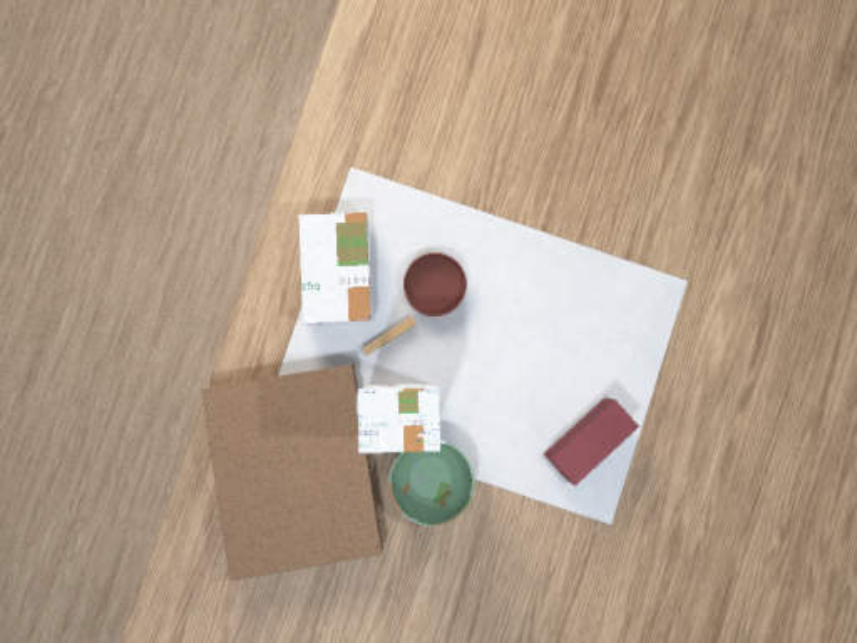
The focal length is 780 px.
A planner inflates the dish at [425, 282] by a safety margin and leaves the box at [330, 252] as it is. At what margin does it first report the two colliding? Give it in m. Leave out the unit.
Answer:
0.04
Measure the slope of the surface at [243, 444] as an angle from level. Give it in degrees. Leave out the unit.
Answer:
0
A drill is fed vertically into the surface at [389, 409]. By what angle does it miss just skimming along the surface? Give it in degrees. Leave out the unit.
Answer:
90
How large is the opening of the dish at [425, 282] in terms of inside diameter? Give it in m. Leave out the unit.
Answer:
0.07
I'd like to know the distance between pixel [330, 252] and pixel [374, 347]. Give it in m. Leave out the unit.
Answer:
0.12
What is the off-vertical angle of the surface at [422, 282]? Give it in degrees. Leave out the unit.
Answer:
90
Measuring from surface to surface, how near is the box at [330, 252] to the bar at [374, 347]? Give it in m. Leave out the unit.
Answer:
0.02
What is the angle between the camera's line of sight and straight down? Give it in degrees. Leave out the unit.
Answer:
4
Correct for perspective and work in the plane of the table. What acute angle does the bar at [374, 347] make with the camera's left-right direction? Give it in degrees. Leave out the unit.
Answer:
33
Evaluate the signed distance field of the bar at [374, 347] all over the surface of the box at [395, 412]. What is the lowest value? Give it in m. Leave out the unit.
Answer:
0.03
